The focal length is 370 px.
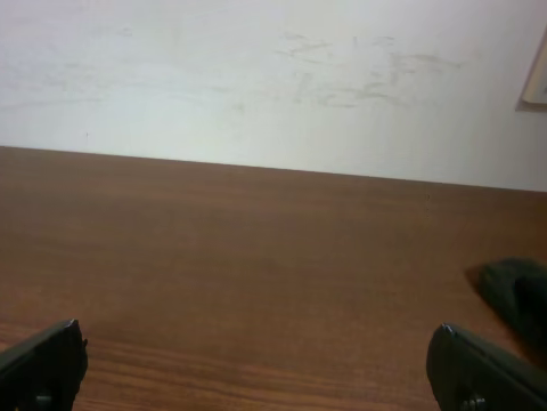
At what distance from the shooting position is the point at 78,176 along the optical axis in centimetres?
55.5

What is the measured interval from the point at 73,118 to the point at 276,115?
34.4cm

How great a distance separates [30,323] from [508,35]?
661 millimetres

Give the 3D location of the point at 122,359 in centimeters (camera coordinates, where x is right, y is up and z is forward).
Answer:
(-11.9, -12.1, 28.6)

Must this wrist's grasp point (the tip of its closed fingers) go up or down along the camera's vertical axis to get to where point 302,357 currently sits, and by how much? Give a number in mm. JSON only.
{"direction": "down", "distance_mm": 89}

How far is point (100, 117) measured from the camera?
0.606m

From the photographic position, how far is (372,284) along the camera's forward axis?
1.265 feet

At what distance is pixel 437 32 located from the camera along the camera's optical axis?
51.9 centimetres

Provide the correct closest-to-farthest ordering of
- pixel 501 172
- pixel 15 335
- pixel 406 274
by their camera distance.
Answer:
pixel 15 335 → pixel 406 274 → pixel 501 172

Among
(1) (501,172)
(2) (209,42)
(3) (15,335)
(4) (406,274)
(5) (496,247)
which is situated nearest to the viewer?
(3) (15,335)

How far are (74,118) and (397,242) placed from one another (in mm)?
546

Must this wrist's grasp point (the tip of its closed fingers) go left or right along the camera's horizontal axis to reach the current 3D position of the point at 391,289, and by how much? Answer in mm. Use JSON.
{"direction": "right", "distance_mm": 124}

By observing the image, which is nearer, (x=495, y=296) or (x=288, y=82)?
(x=495, y=296)

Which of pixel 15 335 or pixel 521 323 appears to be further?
pixel 521 323

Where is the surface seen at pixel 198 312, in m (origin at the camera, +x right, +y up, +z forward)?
(-0.068, -0.097, 0.335)

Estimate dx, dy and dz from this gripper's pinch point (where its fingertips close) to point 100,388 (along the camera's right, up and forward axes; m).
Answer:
(-0.122, -0.099, 0.168)

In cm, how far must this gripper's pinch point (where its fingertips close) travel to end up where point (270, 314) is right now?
25.3

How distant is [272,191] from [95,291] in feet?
0.944

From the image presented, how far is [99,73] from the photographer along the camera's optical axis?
1.878 ft

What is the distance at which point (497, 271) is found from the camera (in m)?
0.394

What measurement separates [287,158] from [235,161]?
8.9 cm

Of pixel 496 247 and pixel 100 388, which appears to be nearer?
pixel 100 388

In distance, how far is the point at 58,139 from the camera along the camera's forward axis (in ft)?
2.067

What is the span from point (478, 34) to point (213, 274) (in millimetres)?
480

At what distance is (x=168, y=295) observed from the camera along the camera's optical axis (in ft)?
1.153

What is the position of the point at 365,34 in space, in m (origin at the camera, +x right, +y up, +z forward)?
(0.129, 0.241, 0.526)

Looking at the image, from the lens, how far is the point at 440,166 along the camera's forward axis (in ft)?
2.003
